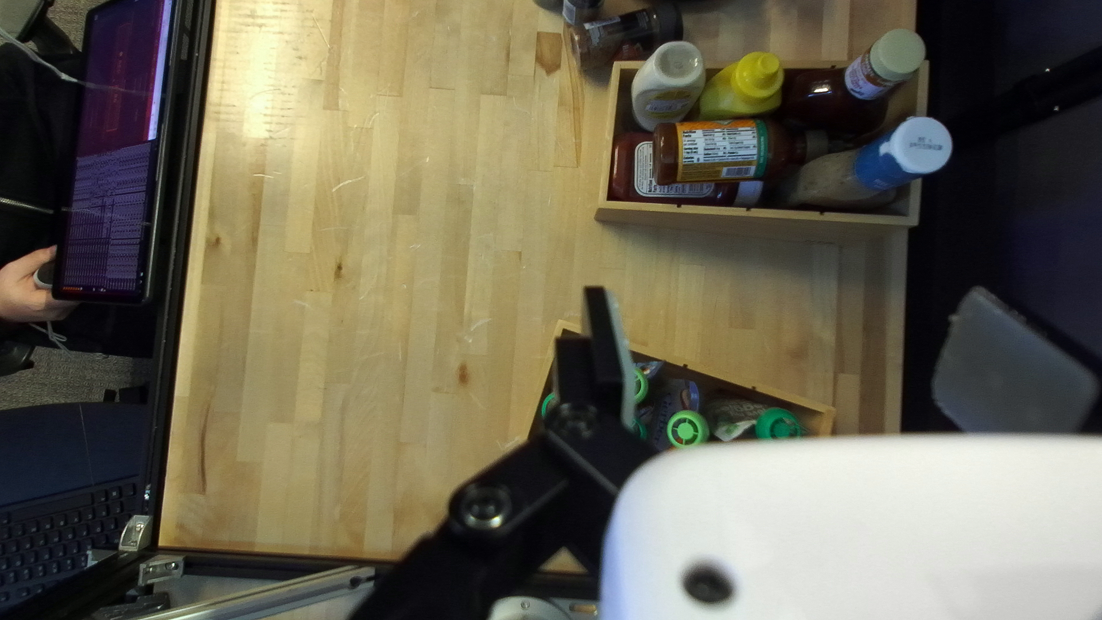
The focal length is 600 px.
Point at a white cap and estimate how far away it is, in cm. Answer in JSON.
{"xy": [920, 143], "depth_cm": 42.7}
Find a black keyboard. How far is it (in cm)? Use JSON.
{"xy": [66, 524], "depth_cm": 80.2}
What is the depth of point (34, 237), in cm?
91.4
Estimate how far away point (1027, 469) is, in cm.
8.3
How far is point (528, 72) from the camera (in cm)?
65.4
